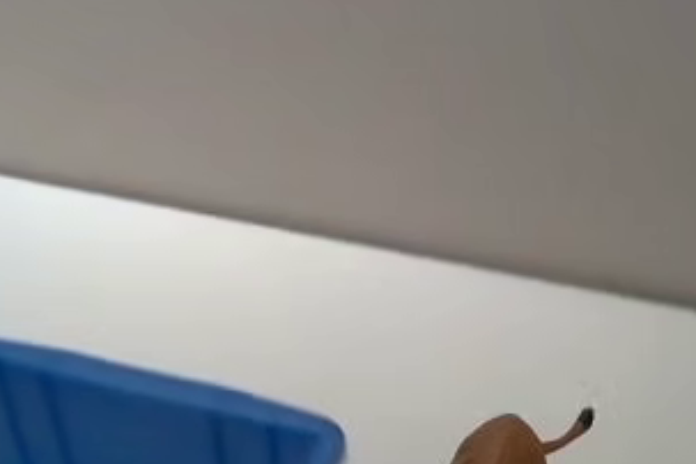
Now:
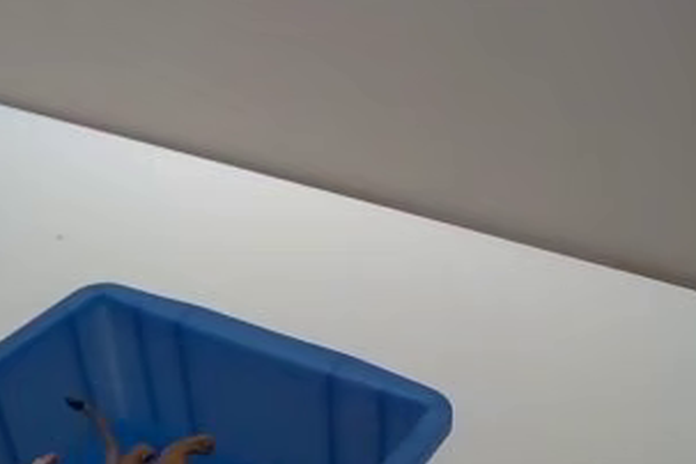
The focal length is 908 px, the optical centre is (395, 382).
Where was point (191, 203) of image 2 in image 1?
[39, 235]
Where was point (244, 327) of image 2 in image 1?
[117, 369]
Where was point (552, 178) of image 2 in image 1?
[411, 184]
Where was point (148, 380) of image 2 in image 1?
[16, 433]
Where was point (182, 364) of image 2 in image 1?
[53, 413]
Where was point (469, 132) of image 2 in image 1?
[325, 143]
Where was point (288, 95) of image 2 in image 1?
[132, 116]
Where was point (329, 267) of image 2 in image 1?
[195, 292]
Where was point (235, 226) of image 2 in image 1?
[90, 256]
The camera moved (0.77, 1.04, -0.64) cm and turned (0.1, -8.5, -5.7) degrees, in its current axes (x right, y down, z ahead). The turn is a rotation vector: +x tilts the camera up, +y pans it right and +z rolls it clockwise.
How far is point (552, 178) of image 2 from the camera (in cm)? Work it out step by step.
Same point in image 1: (411, 184)
Lens distortion: small
Corrected for the turn = (411, 184) rotated by (-0.1, 8.5, 5.7) degrees = (567, 192)
Shift in x = 567 - 552 = 15 px
Pixels from centre = 567 - 395 = 172 px
Depth = (focal length · move right - pixels from centre · move ahead) / shift = (908 · 0.77 - 172 · (-0.64)) / 15 = (699.16 - (-110.08)) / 15 = 809.24 / 15 = 53.9 cm
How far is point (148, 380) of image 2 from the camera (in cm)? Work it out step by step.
Same point in image 1: (16, 433)
Lens distortion: small
Corrected for the turn = (16, 433) rotated by (-0.1, 8.5, 5.7) degrees = (163, 403)
Shift in y = 403 - 380 = 23 px
Pixels from centre = 403 - 382 = 21 px
Depth = (focal length · move down - pixels from centre · move ahead) / shift = (908 · 1.04 - 21 · (-0.64)) / 23 = (944.32 - (-13.44)) / 23 = 957.76 / 23 = 41.6 cm
